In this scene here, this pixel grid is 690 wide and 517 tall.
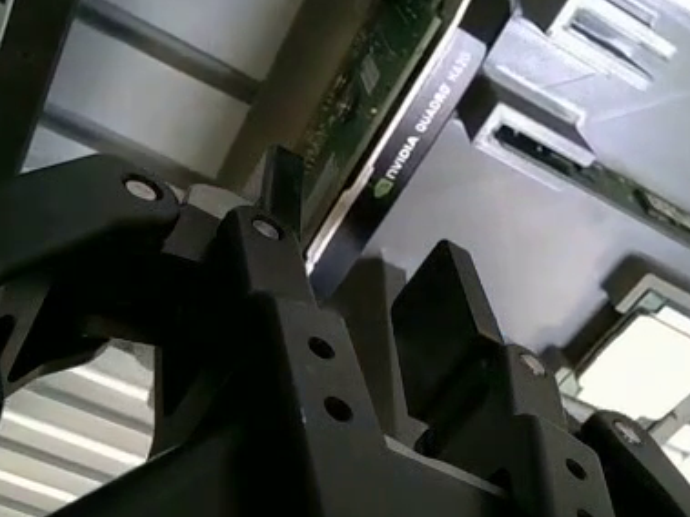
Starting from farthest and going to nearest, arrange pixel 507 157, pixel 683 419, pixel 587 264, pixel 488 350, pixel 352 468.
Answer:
pixel 683 419 → pixel 587 264 → pixel 507 157 → pixel 488 350 → pixel 352 468

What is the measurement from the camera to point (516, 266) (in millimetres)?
258

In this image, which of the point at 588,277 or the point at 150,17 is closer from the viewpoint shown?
the point at 150,17

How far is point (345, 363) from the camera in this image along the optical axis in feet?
0.289

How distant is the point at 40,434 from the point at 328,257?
20.6cm

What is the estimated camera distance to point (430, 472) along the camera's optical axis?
8.8cm

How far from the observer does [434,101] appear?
15.2cm

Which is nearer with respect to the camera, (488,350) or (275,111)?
(488,350)

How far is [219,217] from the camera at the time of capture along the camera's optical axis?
0.391 feet

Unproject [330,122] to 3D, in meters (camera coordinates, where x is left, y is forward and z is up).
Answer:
(0.004, 0.187, 0.035)

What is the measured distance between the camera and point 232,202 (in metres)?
0.125

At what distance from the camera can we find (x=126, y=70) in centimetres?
22.6

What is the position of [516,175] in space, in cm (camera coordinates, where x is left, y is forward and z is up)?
(-5.7, 24.0, 2.8)

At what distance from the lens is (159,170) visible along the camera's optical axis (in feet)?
0.812

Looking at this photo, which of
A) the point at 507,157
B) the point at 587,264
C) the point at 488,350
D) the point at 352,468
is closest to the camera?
the point at 352,468

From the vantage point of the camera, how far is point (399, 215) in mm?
247

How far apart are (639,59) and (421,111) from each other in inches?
3.29

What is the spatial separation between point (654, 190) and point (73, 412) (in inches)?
9.64

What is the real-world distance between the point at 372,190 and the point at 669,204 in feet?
0.434

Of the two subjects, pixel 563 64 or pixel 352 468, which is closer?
pixel 352 468

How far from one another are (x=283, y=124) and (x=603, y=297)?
133 mm

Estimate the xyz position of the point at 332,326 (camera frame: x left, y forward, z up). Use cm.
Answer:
(0.2, 9.4, -0.9)
